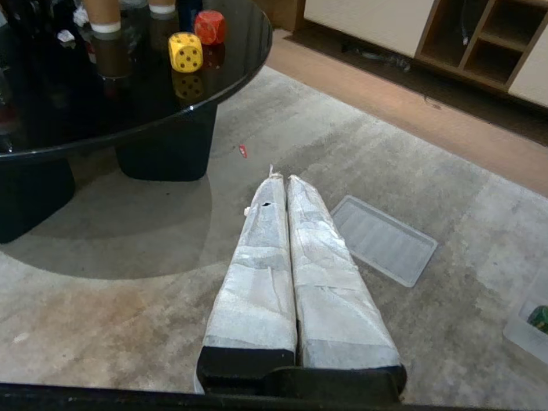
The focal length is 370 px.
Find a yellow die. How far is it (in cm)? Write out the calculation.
Position in the image: (185, 46)
Edge pixels: (185, 32), (185, 72)
Size in pixels = 72 − 32 = 40 px
Real size ≈ 6.7 cm
Distance from the camera = focal length × real size ÷ size in pixels = 370 × 6.7 ÷ 40 = 62.0 cm
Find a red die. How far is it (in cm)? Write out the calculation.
Position in the image: (211, 21)
Edge pixels: (194, 27), (225, 27)
Size in pixels = 225 − 194 = 31 px
Real size ≈ 6.1 cm
Distance from the camera = focal length × real size ÷ size in pixels = 370 × 6.1 ÷ 31 = 72.8 cm
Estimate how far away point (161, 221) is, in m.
0.988
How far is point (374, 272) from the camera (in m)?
0.905
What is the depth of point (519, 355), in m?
0.777
